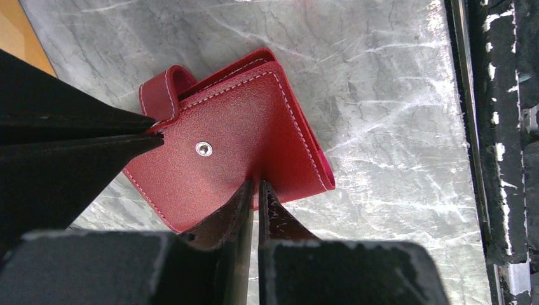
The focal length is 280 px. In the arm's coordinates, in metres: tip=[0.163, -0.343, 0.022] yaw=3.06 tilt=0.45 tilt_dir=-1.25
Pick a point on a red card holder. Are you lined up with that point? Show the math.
Red card holder: at (234, 112)
Where the gripper would land: (262, 174)
Offset right in the picture ≈ -0.009 m
Offset up in the picture ≈ 0.043 m
Picture right, in the arm's axes = (cos(yaw), sin(yaw)) = (cos(3.06), sin(3.06)) = (-0.997, 0.082)
Picture up, in the arm's axes = (-sin(yaw), cos(yaw)) = (-0.082, -0.997)
Move = offset right · picture right + offset up · picture up = -0.009 · (-0.997, 0.082) + 0.043 · (-0.082, -0.997) = (0.005, -0.044) m
Target = tip + move = (0.163, -0.343) + (0.005, -0.044) = (0.168, -0.387) m
Distance to move = √(0.005² + (-0.044)²) = 0.044 m
Lined up (within 0.02 m)? 0.044 ≥ 0.02, so no
